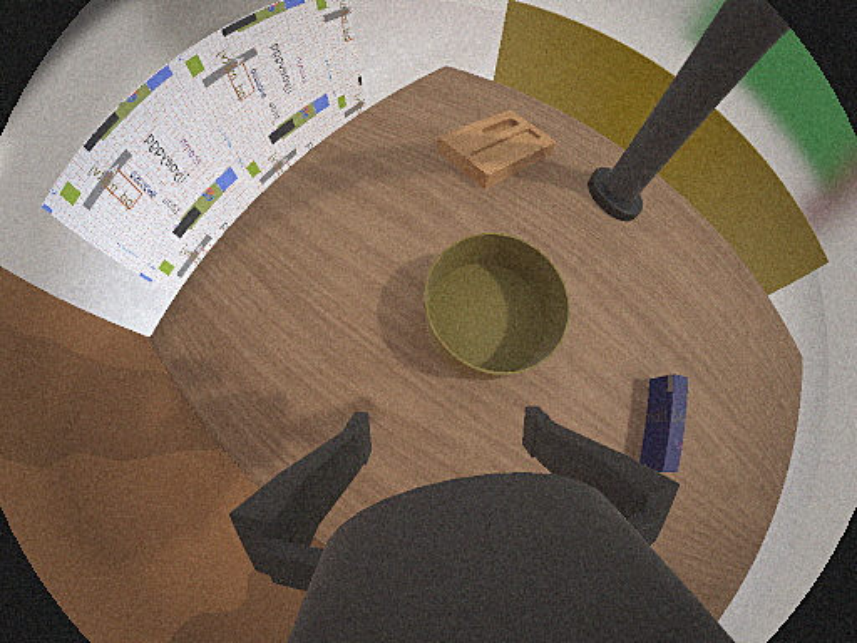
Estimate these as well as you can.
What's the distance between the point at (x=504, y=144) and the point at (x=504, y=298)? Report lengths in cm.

22 centimeters

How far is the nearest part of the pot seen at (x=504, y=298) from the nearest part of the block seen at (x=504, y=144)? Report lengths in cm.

11 centimeters

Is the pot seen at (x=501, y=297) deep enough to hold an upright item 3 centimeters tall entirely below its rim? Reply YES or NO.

YES

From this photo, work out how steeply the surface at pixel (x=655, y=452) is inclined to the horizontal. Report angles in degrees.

90 deg

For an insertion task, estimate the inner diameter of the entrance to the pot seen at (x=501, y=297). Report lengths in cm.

12 centimeters

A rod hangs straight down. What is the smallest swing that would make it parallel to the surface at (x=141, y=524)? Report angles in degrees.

0 deg

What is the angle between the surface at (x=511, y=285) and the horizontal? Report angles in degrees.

1 deg

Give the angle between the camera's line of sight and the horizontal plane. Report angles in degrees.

73 deg

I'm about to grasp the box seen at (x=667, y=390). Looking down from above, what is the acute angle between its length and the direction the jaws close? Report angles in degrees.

76 deg

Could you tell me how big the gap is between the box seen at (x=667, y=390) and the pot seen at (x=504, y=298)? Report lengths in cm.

15 centimeters

